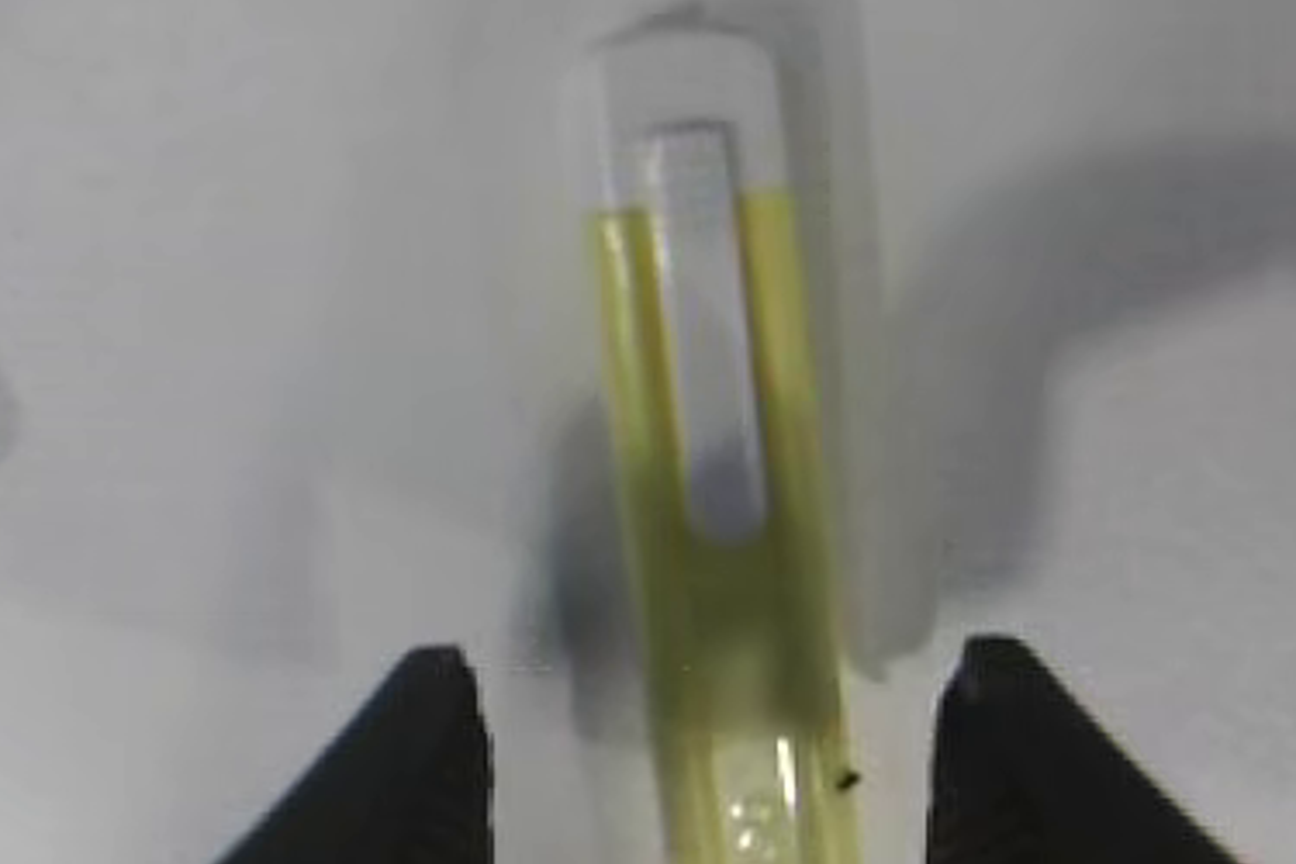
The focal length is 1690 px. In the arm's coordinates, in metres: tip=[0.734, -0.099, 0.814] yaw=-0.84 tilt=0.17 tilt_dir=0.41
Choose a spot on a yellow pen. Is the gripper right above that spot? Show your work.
Yellow pen: pixel (737, 717)
Spot straight below the gripper: (688, 614)
Offset right in the picture ≈ 0.004 m
Offset up in the picture ≈ -0.009 m
Picture right, in the arm's axes = (cos(yaw), sin(yaw)) = (cos(-0.84), sin(-0.84)) = (0.667, -0.745)
Picture up, in the arm's axes = (-sin(yaw), cos(yaw)) = (0.745, 0.667)
Move = offset right × picture right + offset up × picture up = 0.004 × (0.667, -0.745) + (-0.009) × (0.745, 0.667) = (-0.004, -0.009) m
Goal = tip + move = (0.734, -0.099) + (-0.004, -0.009) = (0.730, -0.108) m
Distance to move = √((-0.004)² + (-0.009)²) = 0.010 m
Lined up (within 0.02 m)? 0.010 < 0.02, so yes
